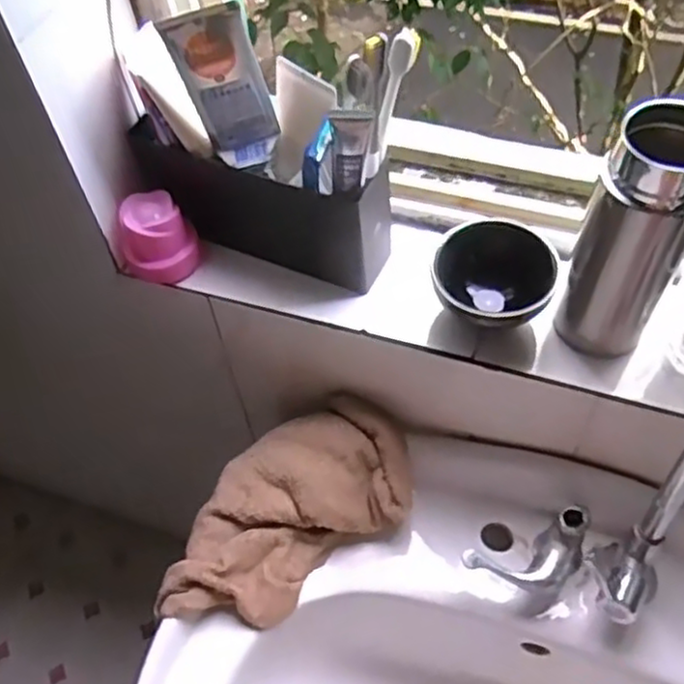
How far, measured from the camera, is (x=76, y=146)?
0.50m

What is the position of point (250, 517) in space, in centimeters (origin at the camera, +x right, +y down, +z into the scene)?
(-7.2, 13.9, 57.4)

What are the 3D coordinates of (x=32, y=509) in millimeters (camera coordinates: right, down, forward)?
(-541, 293, 1267)

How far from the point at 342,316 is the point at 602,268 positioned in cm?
18.8

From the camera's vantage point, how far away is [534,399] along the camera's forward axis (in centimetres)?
58.1

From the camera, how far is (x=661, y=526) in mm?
509

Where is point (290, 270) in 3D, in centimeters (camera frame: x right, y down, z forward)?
(-4.2, -5.9, 59.1)

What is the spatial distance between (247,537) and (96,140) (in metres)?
0.32

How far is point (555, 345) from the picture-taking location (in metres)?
0.53

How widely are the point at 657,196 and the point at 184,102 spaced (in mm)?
307

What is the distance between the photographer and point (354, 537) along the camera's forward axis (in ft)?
1.96

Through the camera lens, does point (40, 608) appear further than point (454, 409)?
Yes

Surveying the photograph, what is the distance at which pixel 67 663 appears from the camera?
112.6 centimetres

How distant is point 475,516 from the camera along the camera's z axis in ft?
2.03

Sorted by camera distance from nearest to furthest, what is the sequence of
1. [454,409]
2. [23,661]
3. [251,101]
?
[251,101] → [454,409] → [23,661]

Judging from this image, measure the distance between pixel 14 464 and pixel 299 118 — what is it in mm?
1030

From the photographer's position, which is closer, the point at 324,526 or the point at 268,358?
the point at 324,526

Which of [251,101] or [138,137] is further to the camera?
[138,137]

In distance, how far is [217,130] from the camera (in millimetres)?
508

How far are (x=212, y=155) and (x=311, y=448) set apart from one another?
0.24 meters

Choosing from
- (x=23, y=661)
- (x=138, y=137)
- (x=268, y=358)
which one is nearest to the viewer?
(x=138, y=137)

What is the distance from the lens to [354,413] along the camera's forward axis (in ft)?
1.99

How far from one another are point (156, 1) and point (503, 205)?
301mm
